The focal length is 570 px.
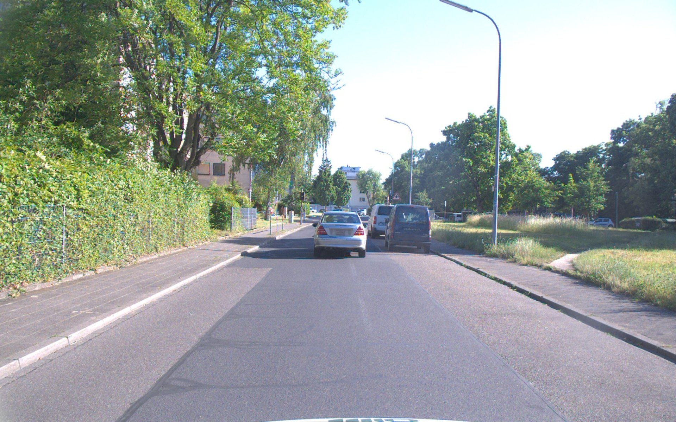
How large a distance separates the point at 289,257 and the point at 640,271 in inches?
380

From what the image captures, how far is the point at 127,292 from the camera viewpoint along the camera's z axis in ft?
31.8

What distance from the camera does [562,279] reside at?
13.3 meters

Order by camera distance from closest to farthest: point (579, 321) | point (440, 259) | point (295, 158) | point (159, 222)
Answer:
point (579, 321) < point (159, 222) < point (440, 259) < point (295, 158)

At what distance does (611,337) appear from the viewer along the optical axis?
7.50m

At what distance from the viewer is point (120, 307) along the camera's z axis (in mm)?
8423

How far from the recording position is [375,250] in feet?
72.1

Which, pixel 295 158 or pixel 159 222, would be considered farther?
pixel 295 158

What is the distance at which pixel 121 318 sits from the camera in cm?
786

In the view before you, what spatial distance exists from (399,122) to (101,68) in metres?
34.2

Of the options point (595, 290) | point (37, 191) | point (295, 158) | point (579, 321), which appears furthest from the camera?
point (295, 158)

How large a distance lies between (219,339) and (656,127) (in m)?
57.5

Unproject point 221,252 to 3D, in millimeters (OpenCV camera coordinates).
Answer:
(-4009, 1399, 18708)

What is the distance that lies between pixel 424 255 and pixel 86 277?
39.6ft

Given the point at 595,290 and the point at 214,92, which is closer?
the point at 595,290

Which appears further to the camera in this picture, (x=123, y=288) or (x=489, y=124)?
(x=489, y=124)

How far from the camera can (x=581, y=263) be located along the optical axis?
15.0m

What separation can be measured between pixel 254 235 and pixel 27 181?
19.3 metres

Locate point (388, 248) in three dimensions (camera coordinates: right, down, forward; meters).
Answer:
(1.78, 1.58, 22.79)

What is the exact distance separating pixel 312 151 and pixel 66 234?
4150 cm

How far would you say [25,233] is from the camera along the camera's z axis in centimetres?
932

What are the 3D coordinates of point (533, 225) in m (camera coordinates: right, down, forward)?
(13.58, 1.21, 40.59)

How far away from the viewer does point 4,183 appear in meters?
9.02
